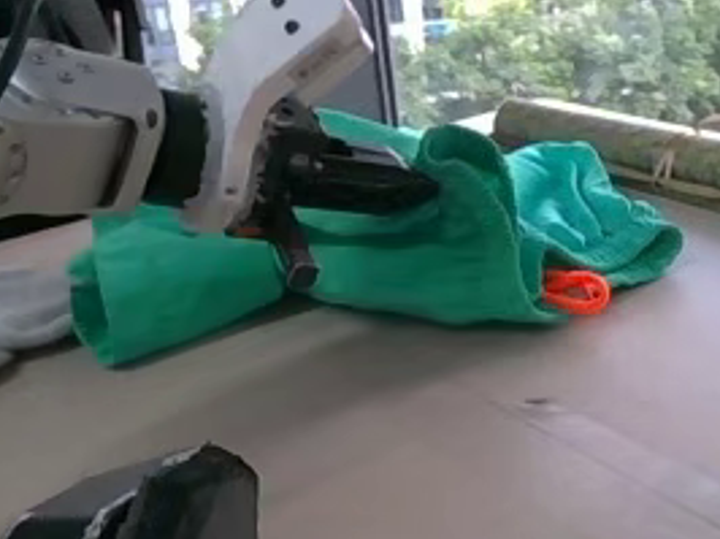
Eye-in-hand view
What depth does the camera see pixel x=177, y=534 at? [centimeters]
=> ~7.9 cm
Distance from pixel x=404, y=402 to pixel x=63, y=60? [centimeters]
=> ~19.0 cm
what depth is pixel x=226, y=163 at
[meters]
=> ~0.466 m
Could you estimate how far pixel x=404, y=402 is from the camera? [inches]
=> ~17.8 in
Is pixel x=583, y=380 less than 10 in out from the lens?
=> No
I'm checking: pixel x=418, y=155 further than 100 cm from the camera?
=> No
